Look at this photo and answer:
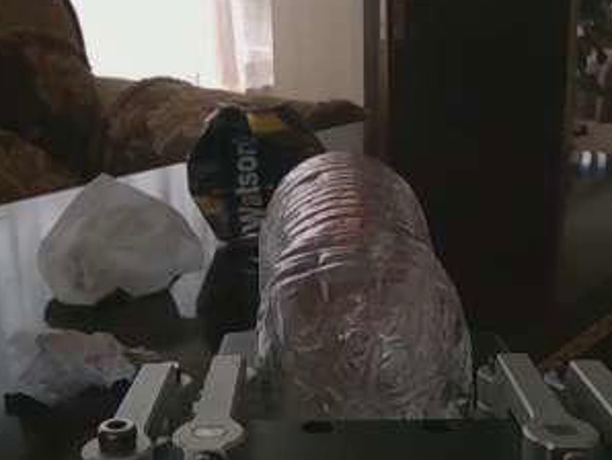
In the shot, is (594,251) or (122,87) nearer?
(594,251)

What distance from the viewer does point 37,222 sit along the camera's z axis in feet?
2.07

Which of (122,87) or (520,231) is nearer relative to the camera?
(520,231)

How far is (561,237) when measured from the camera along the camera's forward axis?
1.934 ft

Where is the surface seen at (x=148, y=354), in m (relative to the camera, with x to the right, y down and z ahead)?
(-0.081, 0.063, 0.423)

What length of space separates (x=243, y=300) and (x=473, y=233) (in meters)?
0.21

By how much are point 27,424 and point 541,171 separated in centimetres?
54.6

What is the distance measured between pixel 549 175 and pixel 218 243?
340mm

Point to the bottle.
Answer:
(356,288)

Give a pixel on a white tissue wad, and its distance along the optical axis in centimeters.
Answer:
[113, 241], 48.7 centimeters

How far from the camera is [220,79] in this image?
10.256 ft

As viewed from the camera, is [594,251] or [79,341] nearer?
[79,341]

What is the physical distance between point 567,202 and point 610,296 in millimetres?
166

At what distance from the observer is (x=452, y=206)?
0.67m

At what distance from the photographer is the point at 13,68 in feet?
5.36

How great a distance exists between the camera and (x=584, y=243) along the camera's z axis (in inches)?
22.64

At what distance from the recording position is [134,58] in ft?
9.28

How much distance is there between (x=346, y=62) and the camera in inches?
96.05

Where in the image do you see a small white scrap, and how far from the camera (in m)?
(68, 364), 0.382 m

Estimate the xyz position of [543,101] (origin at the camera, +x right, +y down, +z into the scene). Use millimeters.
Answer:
(816, -446, 2741)
